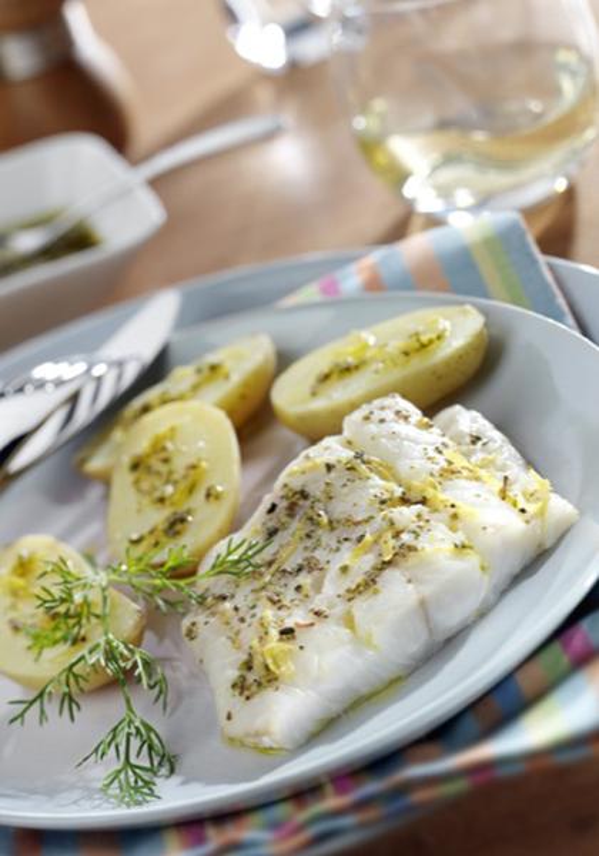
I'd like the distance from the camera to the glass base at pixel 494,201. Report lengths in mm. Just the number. 777
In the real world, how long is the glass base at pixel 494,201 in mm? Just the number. 54
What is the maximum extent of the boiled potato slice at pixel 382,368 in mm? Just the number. 65
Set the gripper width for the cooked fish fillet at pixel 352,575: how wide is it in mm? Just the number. 58
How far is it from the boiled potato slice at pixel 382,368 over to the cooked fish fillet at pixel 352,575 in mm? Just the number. 93
